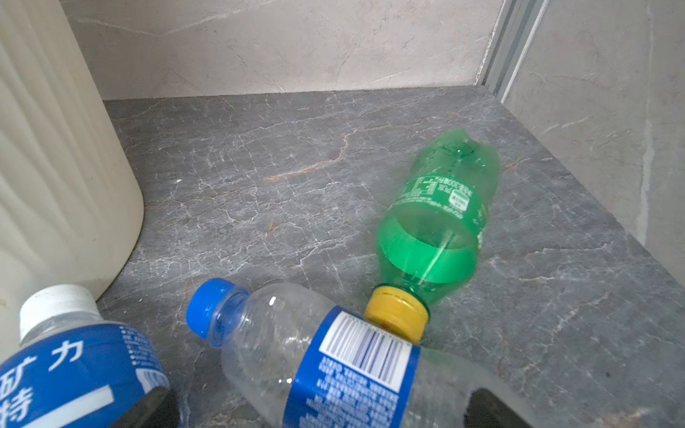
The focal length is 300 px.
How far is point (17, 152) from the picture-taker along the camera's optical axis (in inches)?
4.95

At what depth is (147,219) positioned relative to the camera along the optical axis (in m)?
0.236

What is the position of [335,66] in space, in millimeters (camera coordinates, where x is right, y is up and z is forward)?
(-12, 189, 424)

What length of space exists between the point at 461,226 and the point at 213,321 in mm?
139

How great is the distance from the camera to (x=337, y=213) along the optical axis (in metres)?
0.254

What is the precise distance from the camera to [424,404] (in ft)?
0.355

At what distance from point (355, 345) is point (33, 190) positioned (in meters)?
0.165

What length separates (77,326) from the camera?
116 mm

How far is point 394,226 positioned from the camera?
184 millimetres

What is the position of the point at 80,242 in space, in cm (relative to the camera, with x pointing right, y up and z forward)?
(-15.2, -1.5, 16.4)

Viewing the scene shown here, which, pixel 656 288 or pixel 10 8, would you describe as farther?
pixel 656 288

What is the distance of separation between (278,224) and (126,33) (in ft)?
1.034

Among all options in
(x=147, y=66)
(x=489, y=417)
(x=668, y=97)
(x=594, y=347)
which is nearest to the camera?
(x=489, y=417)

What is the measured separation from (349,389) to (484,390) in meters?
0.047

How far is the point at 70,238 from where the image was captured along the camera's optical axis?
0.157m

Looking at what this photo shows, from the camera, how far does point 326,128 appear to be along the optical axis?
1.125 feet

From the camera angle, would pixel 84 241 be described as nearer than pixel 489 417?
No

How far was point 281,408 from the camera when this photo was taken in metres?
0.114

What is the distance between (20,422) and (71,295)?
2.63 inches

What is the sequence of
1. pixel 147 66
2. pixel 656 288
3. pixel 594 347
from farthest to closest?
pixel 147 66
pixel 656 288
pixel 594 347

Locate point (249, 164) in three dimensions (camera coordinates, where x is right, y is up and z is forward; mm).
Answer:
(-92, 45, 291)

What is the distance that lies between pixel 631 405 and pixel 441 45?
0.408 m
